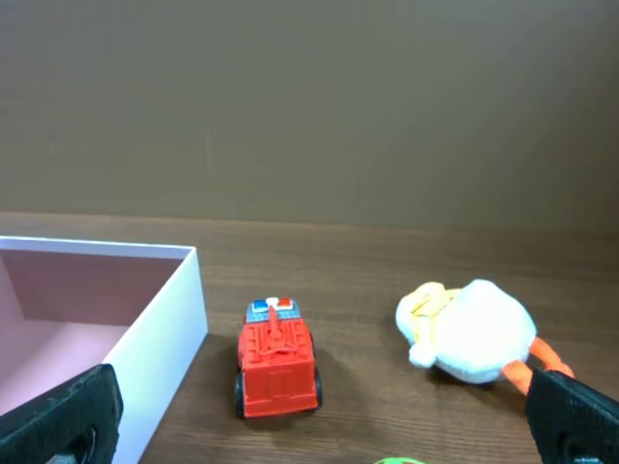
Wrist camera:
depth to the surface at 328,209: 24.6 inches
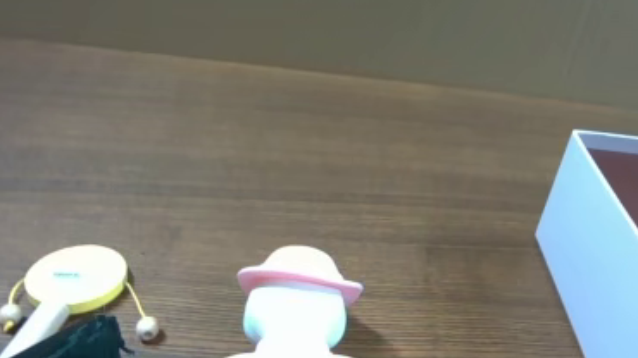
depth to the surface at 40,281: 12.9 inches
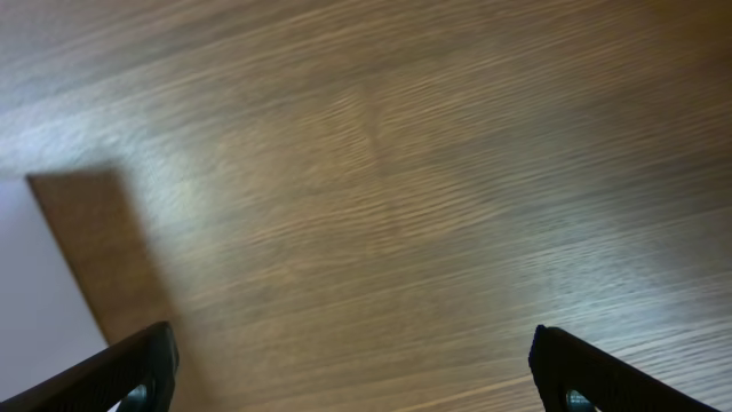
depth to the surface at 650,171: 8.8 inches
